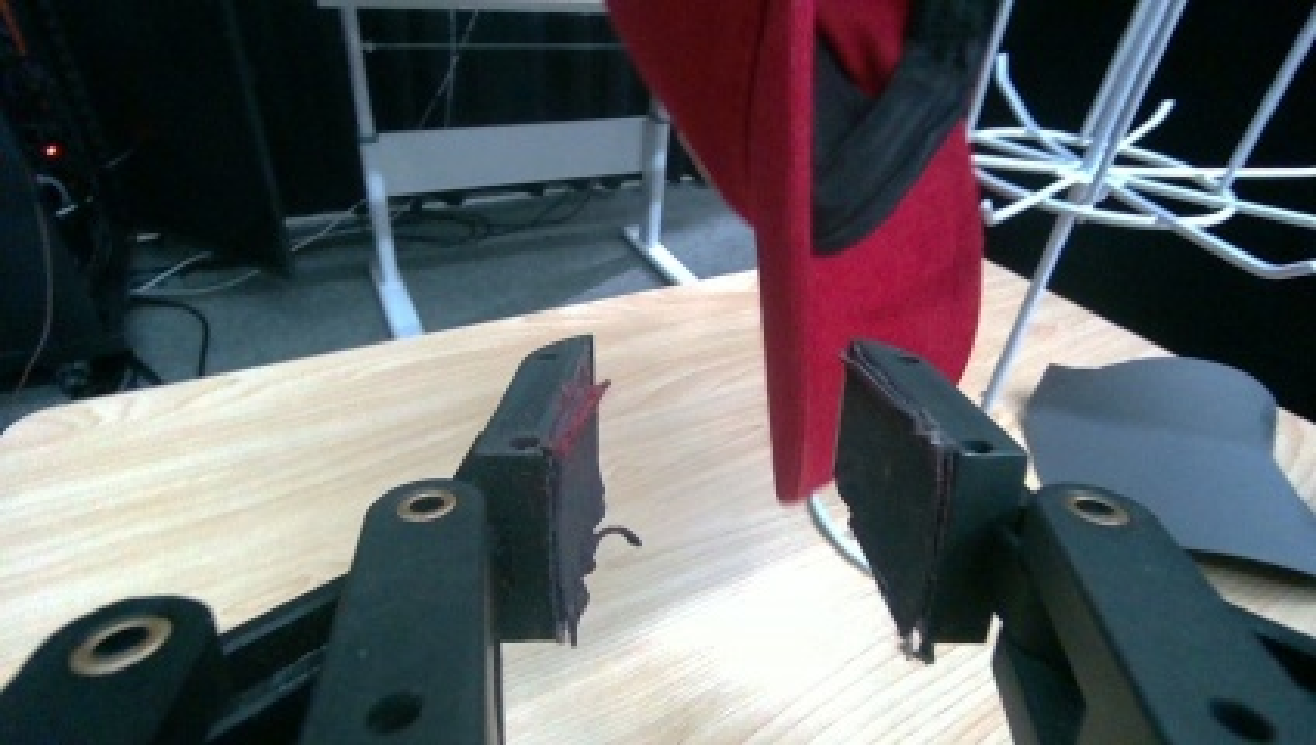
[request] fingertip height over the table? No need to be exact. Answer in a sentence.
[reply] The drop is 8 in.
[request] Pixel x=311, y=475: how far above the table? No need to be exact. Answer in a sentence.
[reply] It's 0 in up.
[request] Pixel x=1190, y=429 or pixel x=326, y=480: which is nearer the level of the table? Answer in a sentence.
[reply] Pixel x=326, y=480 is lower.
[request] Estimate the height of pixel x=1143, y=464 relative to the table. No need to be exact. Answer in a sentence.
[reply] Its height is 1 in.
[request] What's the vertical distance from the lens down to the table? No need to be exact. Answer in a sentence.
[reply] The camera is at 11 in.
